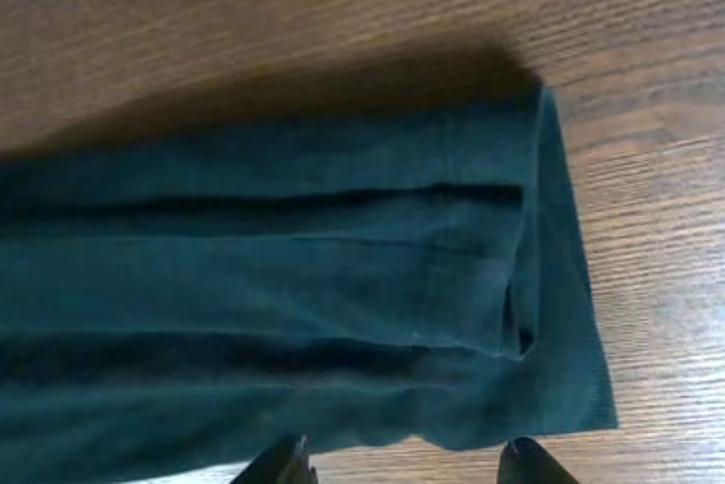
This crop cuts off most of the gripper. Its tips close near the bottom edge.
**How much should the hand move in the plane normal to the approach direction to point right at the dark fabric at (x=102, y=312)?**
10.6 centimetres left and 3.9 centimetres down

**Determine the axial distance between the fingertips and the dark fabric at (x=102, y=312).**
about 11.0 centimetres

